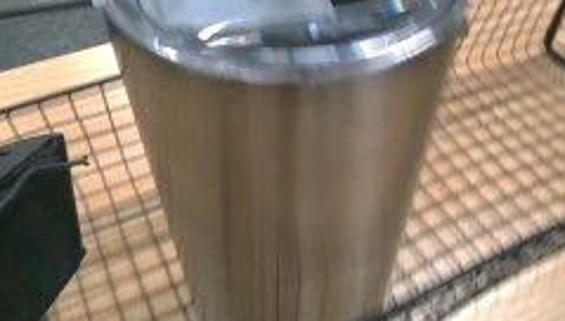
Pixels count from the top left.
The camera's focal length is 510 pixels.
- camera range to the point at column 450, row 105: 0.327 metres
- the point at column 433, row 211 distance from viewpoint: 0.273 metres
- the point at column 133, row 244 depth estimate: 0.258 metres
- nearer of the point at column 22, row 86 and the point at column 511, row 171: the point at column 511, row 171
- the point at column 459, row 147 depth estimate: 0.302 metres
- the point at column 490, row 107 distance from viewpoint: 0.326 metres
